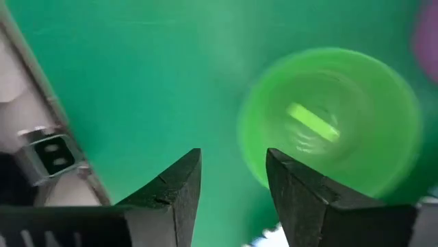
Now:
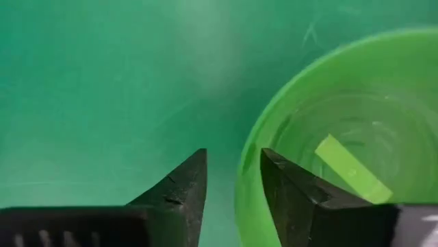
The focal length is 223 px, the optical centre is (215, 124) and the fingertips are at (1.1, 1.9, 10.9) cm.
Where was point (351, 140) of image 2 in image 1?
[313, 105]
